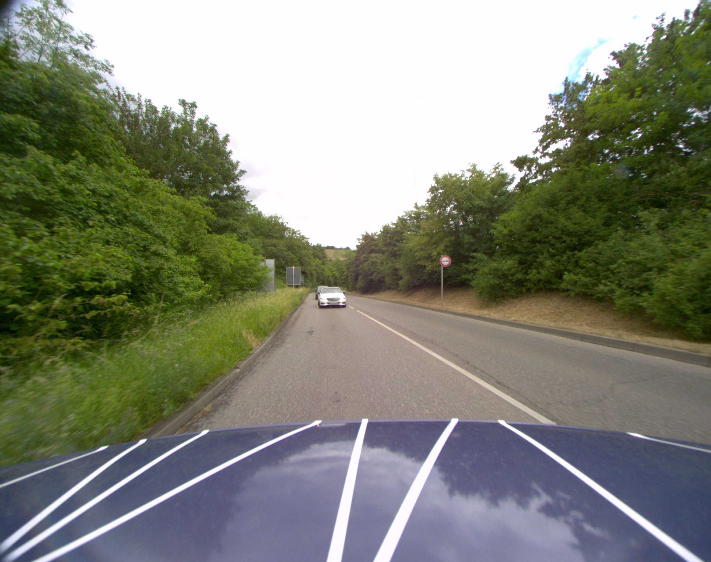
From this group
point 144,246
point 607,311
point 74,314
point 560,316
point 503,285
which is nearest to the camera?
point 74,314

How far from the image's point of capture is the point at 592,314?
7896 millimetres

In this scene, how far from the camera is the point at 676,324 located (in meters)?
5.82

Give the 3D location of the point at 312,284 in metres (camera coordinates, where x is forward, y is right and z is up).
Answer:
(71.74, -11.50, -0.98)

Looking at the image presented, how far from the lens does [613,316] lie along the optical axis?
7.36 m

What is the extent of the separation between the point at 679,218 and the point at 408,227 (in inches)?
773

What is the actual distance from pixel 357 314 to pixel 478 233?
8238 millimetres

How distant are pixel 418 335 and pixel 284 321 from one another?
19.7 ft

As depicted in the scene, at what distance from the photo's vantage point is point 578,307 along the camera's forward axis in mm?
8637

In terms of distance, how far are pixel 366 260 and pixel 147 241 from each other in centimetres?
3714

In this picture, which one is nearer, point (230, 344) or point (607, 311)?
point (230, 344)

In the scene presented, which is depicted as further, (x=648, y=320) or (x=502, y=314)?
(x=502, y=314)

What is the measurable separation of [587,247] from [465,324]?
15.4 feet

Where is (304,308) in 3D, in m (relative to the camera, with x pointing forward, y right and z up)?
(19.19, -3.61, -2.00)

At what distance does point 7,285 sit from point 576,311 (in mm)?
12595

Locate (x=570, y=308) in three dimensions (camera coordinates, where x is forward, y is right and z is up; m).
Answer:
(8.76, 7.34, -0.94)

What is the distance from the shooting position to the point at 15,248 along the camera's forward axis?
3.53m

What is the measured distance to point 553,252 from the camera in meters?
9.70

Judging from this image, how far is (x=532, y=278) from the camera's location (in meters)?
10.1

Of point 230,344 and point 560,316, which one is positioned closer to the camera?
point 230,344

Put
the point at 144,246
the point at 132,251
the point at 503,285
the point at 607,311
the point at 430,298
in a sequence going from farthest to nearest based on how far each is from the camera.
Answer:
the point at 430,298 > the point at 503,285 > the point at 607,311 > the point at 144,246 > the point at 132,251

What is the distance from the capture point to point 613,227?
8.71 m

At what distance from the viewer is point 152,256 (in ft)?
18.9
